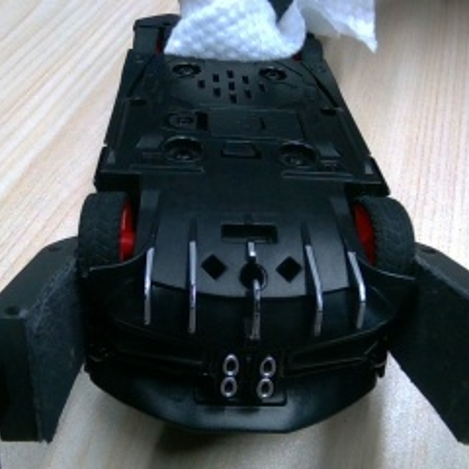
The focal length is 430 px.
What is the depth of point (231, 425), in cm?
7.6
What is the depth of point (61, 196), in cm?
14.8
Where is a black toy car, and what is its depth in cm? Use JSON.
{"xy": [245, 255], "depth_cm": 7.4}
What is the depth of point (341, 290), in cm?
7.2
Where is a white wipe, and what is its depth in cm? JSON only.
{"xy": [227, 30], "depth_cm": 12.5}
